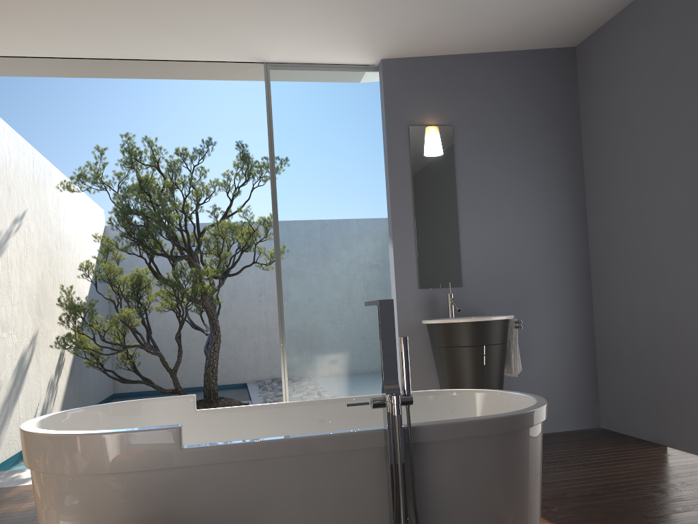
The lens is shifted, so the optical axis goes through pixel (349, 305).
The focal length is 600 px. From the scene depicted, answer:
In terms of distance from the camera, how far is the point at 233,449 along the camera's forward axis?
1996 millimetres

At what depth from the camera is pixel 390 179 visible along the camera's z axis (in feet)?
15.3

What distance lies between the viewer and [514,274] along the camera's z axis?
4830mm

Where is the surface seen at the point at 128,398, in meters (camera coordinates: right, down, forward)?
(-3.48, 1.46, 9.51)

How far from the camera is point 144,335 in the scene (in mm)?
9968

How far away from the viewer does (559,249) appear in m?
4.91

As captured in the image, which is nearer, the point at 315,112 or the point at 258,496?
the point at 258,496

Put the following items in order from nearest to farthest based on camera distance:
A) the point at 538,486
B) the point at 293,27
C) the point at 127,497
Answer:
the point at 127,497
the point at 538,486
the point at 293,27

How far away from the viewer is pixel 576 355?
16.1 ft

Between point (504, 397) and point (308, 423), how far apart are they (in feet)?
3.07

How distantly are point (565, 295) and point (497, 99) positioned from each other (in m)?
1.67

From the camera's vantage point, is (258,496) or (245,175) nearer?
(258,496)

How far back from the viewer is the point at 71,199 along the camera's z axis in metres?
7.78

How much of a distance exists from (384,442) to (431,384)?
2625mm

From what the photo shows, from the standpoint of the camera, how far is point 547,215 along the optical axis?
16.1 ft

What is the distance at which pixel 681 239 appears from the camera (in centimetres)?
396

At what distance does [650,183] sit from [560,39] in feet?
4.77

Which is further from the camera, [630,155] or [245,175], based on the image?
[245,175]

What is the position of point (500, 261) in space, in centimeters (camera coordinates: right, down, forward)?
(121, -35, 481)

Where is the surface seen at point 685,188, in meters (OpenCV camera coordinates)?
(2.18, -0.76, 3.90)

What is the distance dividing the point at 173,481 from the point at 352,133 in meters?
3.40

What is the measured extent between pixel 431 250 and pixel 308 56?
1729mm

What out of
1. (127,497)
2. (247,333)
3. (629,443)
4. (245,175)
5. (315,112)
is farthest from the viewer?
(247,333)
